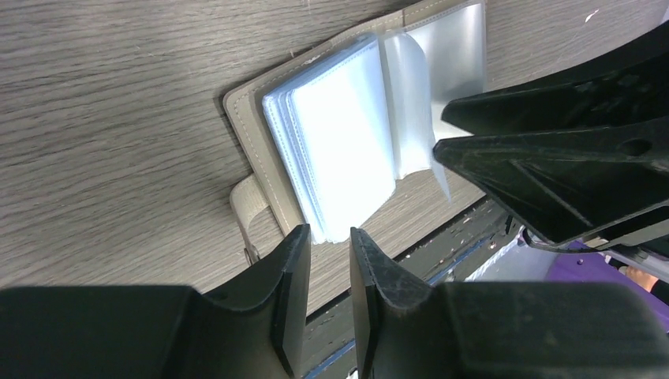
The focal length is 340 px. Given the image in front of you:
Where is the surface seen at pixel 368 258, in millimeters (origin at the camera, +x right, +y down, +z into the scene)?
(10, 20, 102)

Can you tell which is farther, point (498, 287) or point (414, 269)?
point (414, 269)

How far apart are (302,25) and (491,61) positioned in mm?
170

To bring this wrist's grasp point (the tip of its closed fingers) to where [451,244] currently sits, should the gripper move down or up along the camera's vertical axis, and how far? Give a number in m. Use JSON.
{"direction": "down", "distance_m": 0.037}

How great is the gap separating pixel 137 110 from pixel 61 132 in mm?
24

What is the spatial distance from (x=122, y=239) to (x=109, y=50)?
0.238ft

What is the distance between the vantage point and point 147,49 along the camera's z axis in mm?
116

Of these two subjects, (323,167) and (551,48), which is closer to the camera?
(323,167)

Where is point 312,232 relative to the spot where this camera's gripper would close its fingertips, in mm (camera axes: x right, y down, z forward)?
(-10, 5, 44)

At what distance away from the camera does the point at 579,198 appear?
0.16m

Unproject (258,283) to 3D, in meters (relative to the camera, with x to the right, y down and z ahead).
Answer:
(-0.019, 0.023, 0.083)

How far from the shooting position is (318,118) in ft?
0.51

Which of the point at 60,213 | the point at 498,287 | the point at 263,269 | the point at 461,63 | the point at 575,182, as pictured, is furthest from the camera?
the point at 461,63

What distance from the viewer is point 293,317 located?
0.09 metres

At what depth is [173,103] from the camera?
0.13 m

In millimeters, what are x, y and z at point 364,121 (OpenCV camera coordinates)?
(15, -36, 178)

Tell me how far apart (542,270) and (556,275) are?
7.3 centimetres

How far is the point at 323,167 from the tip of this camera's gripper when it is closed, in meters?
0.04

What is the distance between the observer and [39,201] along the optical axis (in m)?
0.12

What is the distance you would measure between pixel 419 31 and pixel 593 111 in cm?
9.7

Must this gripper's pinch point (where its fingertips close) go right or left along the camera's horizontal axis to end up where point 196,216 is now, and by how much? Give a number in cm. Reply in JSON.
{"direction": "left", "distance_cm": 5.9}

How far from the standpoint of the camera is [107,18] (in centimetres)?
10.6

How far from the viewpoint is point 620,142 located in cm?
13.4

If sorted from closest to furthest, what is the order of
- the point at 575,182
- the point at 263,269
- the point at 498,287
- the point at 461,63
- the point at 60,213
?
1. the point at 498,287
2. the point at 263,269
3. the point at 60,213
4. the point at 575,182
5. the point at 461,63

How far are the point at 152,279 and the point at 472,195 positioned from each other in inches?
11.24

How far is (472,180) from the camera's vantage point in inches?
7.04

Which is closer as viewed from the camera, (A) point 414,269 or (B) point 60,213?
(B) point 60,213
